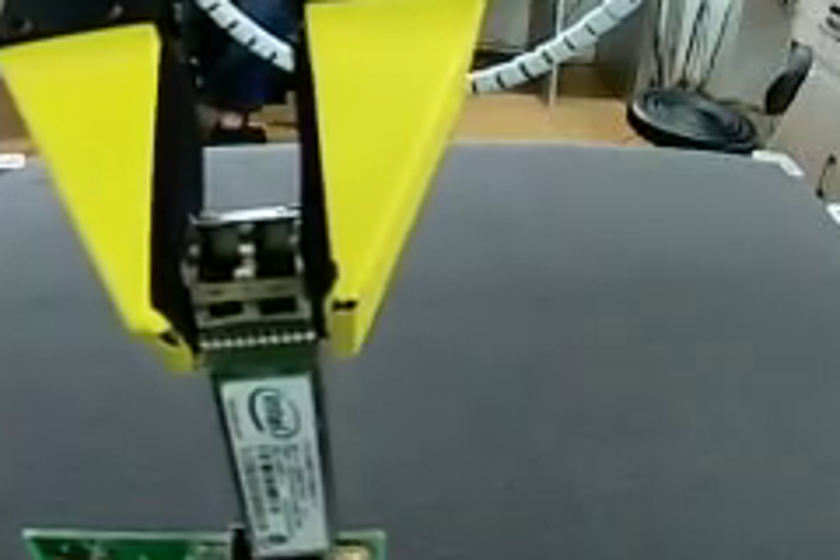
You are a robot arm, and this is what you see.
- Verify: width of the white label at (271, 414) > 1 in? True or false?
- false
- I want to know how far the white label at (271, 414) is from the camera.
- about 10.8 cm
